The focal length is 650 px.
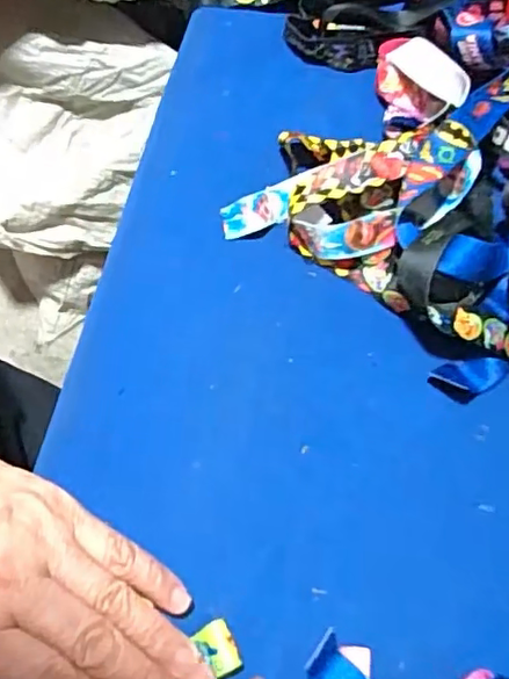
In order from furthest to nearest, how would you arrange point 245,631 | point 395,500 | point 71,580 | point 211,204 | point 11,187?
point 11,187
point 211,204
point 395,500
point 245,631
point 71,580

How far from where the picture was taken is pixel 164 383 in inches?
13.40

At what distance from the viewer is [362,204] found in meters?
0.38

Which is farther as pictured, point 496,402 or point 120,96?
point 120,96

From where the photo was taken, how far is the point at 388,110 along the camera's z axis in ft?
1.34

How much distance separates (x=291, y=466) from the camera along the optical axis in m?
0.33

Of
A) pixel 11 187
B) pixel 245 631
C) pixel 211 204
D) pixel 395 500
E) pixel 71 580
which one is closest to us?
pixel 71 580

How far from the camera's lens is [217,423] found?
33.8 centimetres

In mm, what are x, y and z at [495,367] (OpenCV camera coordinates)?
(119, 13, 359)

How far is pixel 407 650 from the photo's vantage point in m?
0.31

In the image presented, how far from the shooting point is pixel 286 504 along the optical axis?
12.86 inches

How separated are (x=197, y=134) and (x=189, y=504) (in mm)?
219

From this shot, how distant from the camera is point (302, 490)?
329 millimetres

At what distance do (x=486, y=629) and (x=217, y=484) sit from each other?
5.25 inches

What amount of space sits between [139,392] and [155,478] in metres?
0.04

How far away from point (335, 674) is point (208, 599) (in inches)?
2.40

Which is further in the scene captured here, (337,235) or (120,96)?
(120,96)

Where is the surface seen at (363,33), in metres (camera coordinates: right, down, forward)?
(0.065, -0.196, 0.421)

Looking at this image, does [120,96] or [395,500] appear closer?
[395,500]

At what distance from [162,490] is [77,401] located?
2.50 inches

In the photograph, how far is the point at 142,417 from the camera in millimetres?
334

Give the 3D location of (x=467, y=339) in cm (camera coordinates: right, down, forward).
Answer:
(10.2, -0.2, 34.6)

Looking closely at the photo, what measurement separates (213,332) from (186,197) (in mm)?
87
